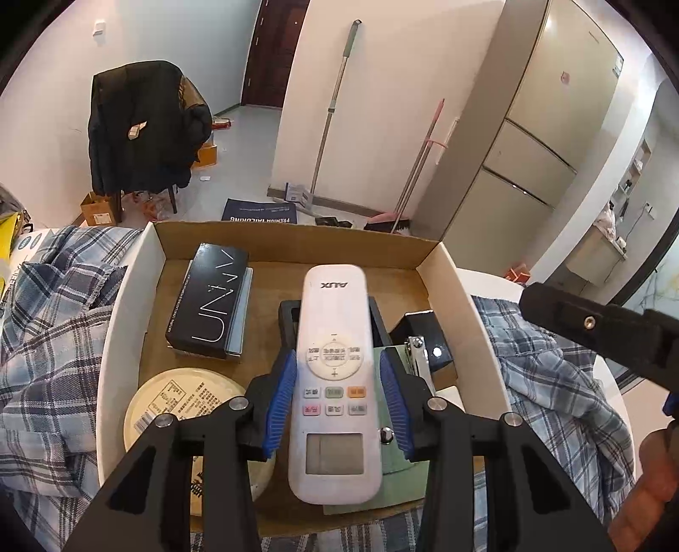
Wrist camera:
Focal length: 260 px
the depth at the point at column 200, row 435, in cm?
About 6.3 cm.

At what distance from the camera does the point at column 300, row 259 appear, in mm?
About 204 mm.

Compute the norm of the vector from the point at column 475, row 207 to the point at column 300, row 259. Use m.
About 1.104 m.

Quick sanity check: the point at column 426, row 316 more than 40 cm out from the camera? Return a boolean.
False

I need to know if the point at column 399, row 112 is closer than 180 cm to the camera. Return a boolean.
True

